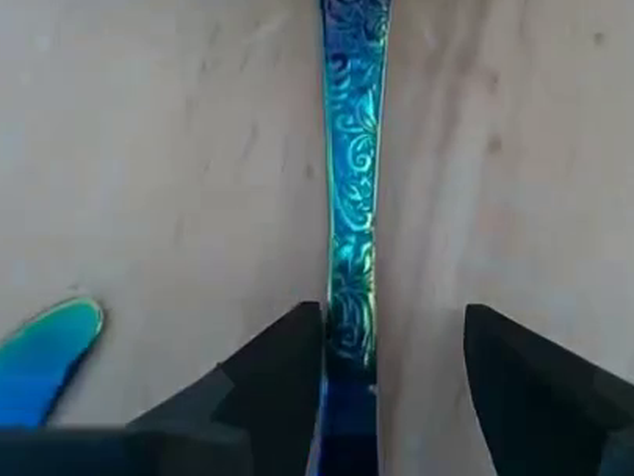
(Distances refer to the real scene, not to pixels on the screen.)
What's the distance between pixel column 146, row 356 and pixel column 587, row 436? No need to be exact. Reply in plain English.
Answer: Between pixel column 146, row 356 and pixel column 587, row 436, the distance is 87 millimetres.
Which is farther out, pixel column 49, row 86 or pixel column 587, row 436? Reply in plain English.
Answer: Comparing how far pixel column 49, row 86 and pixel column 587, row 436 are from the camera, the farther is pixel column 49, row 86.
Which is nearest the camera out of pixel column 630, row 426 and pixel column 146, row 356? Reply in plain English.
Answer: Checking pixel column 630, row 426 against pixel column 146, row 356, the one with less depth is pixel column 630, row 426.
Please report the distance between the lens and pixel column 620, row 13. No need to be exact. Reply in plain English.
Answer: The camera's distance to pixel column 620, row 13 comes out to 128 millimetres.
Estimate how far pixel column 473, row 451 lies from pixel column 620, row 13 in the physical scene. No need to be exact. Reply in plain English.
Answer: Measured in 3D, the distance from pixel column 620, row 13 to pixel column 473, row 451 is 117 millimetres.
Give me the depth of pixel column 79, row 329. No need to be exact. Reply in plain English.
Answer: From the lens, pixel column 79, row 329 is about 111 millimetres away.
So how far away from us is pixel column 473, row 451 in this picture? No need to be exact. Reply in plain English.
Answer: Pixel column 473, row 451 has a depth from the camera of 109 millimetres.
